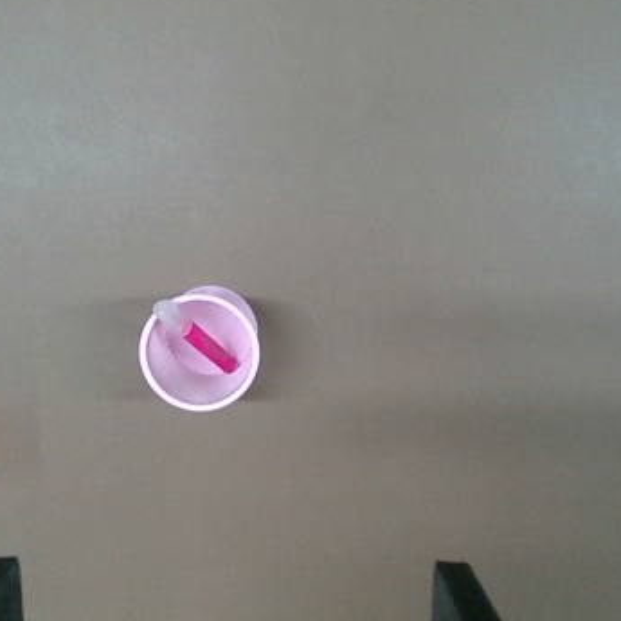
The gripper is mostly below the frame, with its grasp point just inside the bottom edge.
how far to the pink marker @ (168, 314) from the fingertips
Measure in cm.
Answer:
35.6 cm away.
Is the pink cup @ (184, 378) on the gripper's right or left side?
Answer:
Pretty sure it's left.
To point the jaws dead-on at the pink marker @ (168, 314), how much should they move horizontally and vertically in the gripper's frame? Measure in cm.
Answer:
Go 6.5 cm to the left and 5.1 cm up.
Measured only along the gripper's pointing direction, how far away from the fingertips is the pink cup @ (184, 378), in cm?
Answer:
41.9 cm in the pointing direction.
